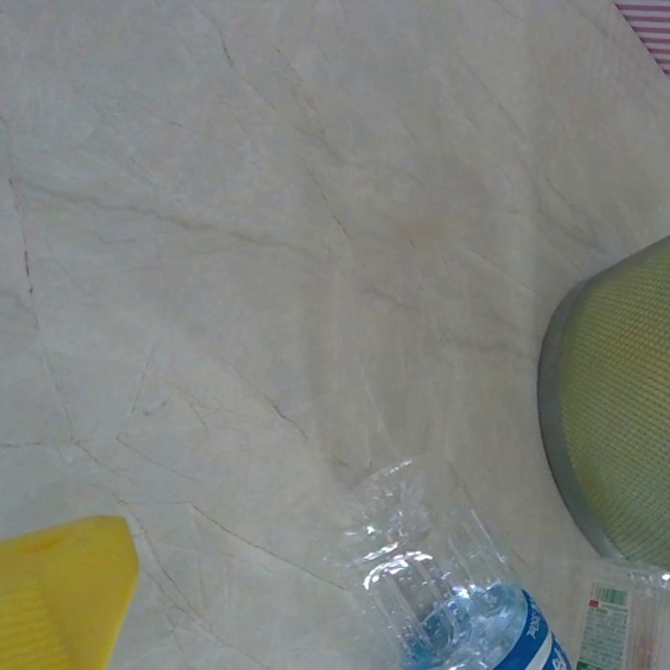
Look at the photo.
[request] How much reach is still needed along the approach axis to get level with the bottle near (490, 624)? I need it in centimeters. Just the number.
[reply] 7
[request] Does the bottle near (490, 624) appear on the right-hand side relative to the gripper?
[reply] yes
